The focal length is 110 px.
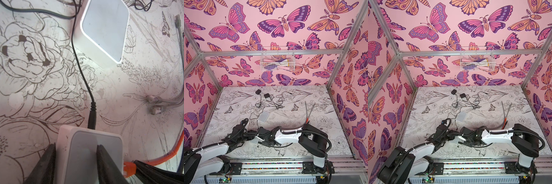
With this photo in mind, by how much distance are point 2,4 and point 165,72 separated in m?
0.336

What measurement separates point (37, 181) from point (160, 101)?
0.764ft

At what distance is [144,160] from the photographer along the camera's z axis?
0.603 feet

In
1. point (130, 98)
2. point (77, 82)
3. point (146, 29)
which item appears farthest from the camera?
point (146, 29)

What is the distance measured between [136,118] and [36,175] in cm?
16.5

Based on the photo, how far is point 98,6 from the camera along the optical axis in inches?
5.18

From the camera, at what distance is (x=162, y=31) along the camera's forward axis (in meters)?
0.332

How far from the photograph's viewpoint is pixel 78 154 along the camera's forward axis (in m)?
0.082

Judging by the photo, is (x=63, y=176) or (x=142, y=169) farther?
(x=142, y=169)

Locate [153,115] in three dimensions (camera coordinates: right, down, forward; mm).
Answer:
(114, 41, 224)

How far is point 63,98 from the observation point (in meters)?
0.108

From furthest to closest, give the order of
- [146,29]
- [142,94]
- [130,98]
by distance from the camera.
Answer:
[146,29] > [142,94] > [130,98]

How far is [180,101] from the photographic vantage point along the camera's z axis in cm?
30.6

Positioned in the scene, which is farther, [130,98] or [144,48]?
[144,48]

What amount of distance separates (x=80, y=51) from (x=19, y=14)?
2.75 inches

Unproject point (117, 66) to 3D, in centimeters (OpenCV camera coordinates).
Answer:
(3.7, -3.7, 17.4)

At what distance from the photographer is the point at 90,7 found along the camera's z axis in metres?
0.121

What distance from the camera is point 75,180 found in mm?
78

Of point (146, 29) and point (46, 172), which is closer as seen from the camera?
point (46, 172)

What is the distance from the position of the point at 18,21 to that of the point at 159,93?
0.906 feet

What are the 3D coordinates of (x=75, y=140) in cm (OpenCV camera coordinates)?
(-1.3, 3.4, 8.1)

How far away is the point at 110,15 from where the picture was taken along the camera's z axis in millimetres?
144

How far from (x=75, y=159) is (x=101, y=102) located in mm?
76
